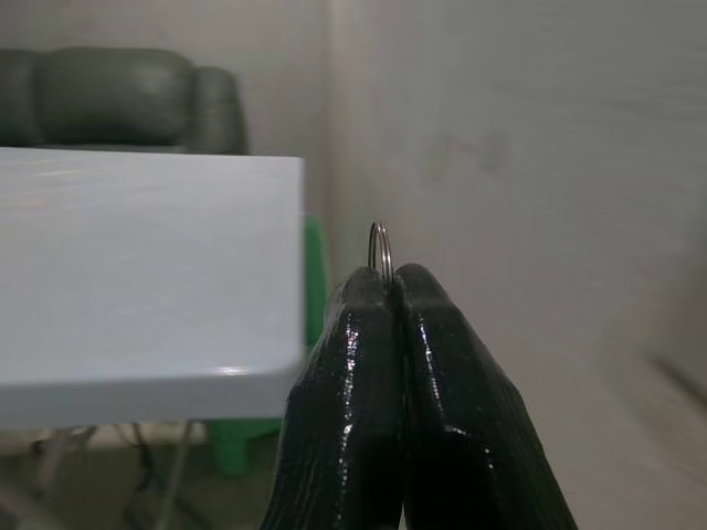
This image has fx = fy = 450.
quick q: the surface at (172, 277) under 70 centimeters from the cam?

Yes.

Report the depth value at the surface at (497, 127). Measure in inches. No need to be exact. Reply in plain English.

The estimated depth of the surface at (497, 127) from the camera is 16 inches.

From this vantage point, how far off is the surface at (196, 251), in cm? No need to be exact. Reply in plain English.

The distance between the lens and the surface at (196, 251) is 50 centimeters.

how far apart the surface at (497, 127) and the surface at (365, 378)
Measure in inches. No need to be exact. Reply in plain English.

The distance separating the surface at (497, 127) and the surface at (365, 378) is roughly 15 inches.

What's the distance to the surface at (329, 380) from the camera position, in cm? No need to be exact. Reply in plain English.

Looking through the camera, the surface at (329, 380) is about 6 centimeters away.

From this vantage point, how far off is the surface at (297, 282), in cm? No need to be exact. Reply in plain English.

Measured from the camera, the surface at (297, 282) is 44 centimeters away.

